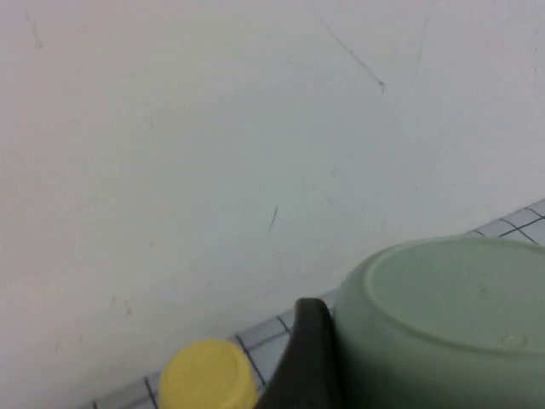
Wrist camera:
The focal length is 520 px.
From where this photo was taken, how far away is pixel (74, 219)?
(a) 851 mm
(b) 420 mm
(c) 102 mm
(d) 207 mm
(b) 420 mm
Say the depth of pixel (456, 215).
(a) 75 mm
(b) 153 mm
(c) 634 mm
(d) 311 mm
(c) 634 mm
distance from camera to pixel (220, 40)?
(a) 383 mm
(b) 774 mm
(a) 383 mm
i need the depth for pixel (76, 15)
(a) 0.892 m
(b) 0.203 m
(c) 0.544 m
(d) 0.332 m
(d) 0.332 m
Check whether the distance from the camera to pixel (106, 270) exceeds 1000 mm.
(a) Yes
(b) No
(b) No
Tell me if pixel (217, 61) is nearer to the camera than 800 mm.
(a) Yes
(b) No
(a) Yes
